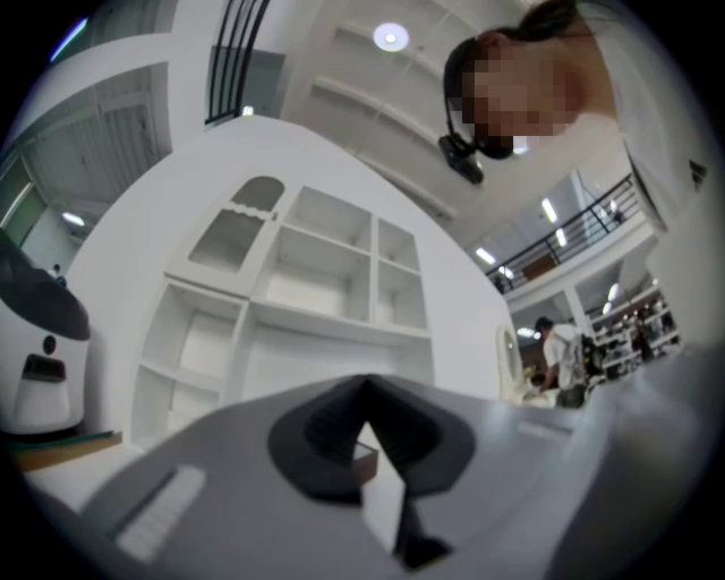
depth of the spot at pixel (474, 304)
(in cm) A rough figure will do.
144 cm

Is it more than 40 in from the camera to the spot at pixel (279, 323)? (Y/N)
N

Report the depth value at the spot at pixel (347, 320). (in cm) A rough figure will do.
54 cm

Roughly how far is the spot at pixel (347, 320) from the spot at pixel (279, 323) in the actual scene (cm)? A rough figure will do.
28 cm

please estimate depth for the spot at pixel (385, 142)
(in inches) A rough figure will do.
141 in

